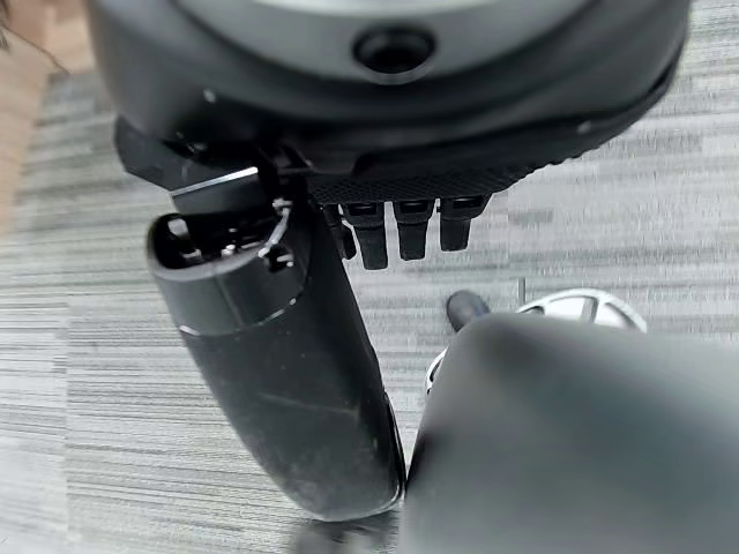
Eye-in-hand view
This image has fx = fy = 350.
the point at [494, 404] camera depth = 85mm
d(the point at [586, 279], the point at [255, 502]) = 660mm
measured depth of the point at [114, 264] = 666mm
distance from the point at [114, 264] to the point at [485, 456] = 787mm
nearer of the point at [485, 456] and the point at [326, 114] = The point at [326, 114]
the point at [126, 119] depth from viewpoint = 51mm
